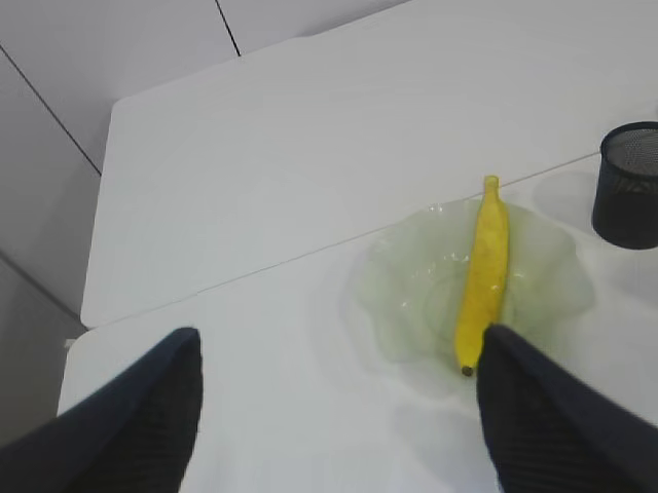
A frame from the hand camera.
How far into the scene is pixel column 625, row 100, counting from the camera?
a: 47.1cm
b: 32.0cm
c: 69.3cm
c: 69.3cm
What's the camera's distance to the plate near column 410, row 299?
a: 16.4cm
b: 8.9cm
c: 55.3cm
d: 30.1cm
c: 55.3cm
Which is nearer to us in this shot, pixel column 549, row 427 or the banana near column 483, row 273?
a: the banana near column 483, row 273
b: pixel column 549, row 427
b: pixel column 549, row 427
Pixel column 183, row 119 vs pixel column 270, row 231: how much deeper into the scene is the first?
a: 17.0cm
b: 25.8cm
b: 25.8cm
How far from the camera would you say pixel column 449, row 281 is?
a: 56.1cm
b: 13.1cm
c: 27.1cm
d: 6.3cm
a: 56.1cm
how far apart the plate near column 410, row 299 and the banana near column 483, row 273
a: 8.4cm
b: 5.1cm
a: 8.4cm
